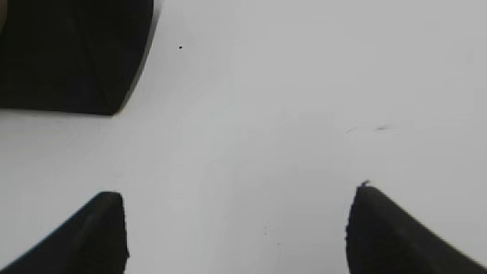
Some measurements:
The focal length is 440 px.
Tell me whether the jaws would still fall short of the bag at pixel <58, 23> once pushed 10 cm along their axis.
Yes.

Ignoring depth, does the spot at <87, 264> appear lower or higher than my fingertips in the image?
Lower.

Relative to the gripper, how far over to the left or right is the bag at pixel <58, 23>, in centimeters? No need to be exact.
Left: 13 cm.

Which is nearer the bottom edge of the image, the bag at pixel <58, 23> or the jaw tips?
The jaw tips.

